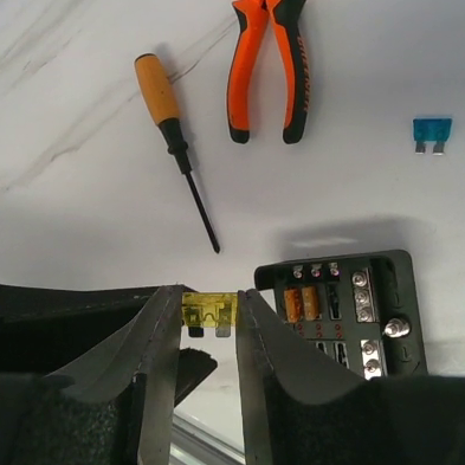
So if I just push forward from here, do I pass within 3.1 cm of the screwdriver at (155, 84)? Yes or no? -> No
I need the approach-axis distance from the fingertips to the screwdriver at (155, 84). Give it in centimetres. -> 23.1 cm
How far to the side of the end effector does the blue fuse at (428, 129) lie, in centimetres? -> 11.9 cm right
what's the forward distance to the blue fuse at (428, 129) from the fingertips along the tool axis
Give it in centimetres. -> 12.4 cm
